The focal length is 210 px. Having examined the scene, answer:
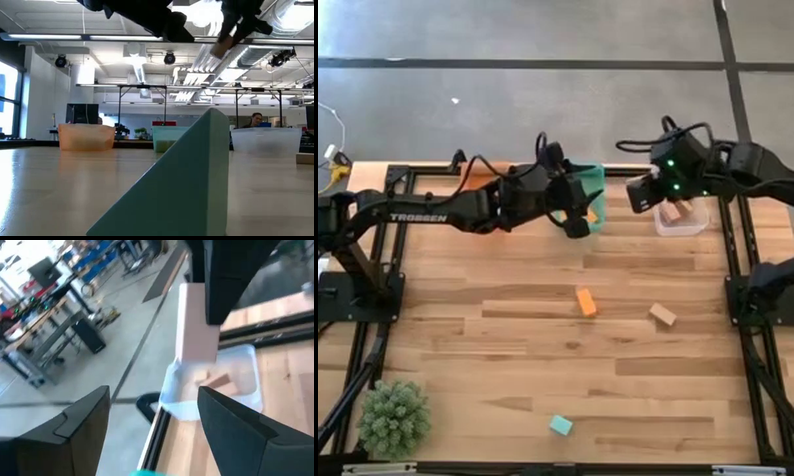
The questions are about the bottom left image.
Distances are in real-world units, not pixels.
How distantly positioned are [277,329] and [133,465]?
4.773ft

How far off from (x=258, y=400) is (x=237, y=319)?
31.5 centimetres

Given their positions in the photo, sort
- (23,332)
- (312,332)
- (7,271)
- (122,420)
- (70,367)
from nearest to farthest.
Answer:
(312,332), (122,420), (23,332), (70,367), (7,271)

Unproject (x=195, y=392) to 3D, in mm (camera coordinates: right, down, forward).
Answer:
(85, 79, 489)

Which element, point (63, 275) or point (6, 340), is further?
point (63, 275)

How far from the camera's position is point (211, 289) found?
0.137 metres

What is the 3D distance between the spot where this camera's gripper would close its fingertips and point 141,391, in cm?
209.9

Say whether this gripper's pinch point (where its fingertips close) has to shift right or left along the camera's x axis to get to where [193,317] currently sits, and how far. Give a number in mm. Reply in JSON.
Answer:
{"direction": "right", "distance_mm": 26}

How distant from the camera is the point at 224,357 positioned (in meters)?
0.500

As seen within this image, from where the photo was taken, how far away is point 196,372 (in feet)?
1.725

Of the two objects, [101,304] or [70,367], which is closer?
[70,367]

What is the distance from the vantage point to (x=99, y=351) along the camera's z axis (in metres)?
3.555

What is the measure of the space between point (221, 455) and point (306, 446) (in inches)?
1.59

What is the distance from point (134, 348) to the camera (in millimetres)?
2949

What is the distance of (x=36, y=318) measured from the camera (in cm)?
329.6

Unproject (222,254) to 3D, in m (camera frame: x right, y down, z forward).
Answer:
(0.037, -0.059, 0.124)

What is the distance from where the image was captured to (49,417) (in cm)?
276.2

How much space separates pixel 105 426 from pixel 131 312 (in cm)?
416.2

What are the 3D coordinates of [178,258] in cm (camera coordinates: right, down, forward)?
(48.8, -232.2, 502.8)

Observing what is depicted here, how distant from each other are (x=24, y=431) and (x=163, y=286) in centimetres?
344.0

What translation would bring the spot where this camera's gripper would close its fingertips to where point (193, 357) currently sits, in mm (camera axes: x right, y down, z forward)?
(27, -20, 52)

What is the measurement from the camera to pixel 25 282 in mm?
4109

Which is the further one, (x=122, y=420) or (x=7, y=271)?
(x=7, y=271)

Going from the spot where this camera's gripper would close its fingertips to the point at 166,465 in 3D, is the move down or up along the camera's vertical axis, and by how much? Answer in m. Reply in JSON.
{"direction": "down", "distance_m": 0.180}

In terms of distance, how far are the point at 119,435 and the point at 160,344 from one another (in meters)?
1.239

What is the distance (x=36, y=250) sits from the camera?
4.283m

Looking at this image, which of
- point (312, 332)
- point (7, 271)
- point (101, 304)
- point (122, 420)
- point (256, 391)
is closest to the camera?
point (256, 391)
